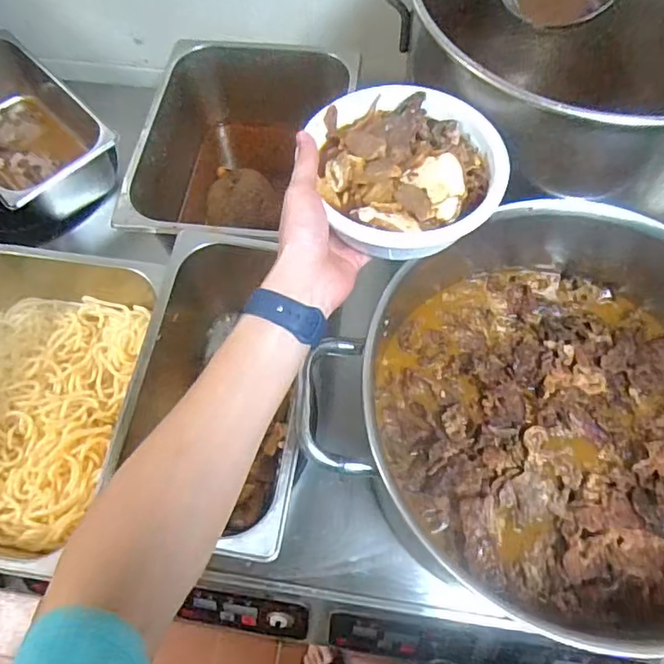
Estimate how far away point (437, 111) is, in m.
0.45
